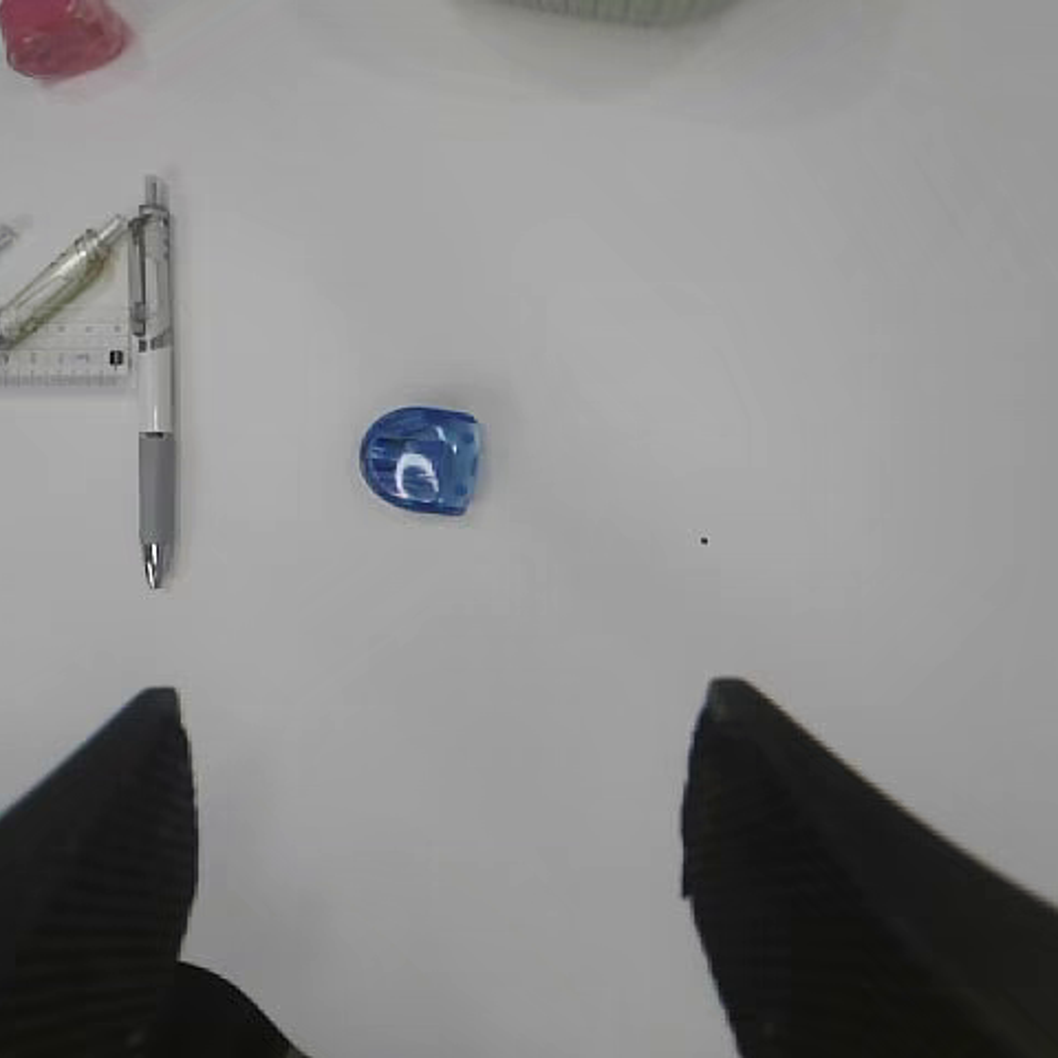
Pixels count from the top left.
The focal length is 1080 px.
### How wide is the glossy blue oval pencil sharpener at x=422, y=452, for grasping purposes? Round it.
About 4 cm across.

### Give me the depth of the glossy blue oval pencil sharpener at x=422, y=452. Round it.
The depth is 37 cm.

